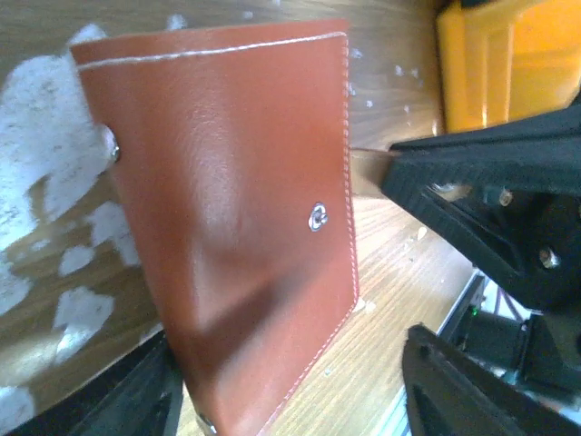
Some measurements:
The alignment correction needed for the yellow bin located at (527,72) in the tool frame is 0.216 m to the right and 0.057 m up.
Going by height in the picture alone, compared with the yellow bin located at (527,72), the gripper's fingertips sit lower.
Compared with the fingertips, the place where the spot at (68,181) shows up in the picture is higher.
